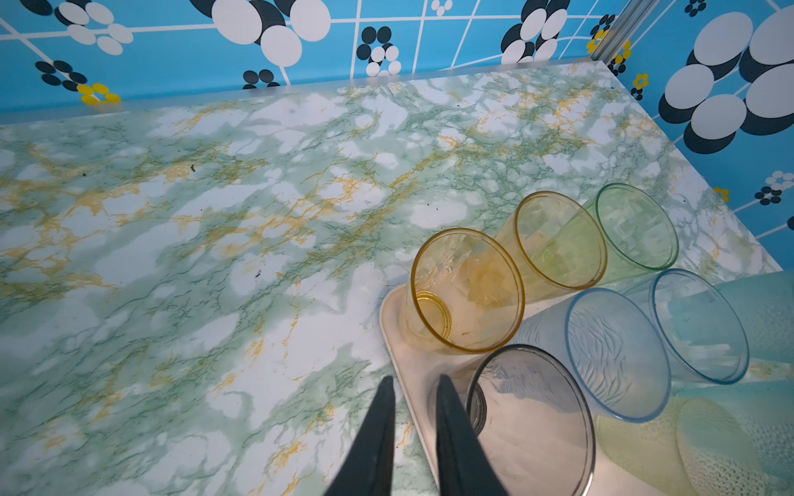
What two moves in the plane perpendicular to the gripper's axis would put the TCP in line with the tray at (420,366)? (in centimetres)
1.1 cm right and 16.5 cm down

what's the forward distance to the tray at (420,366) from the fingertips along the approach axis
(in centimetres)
Roughly 14.3 cm

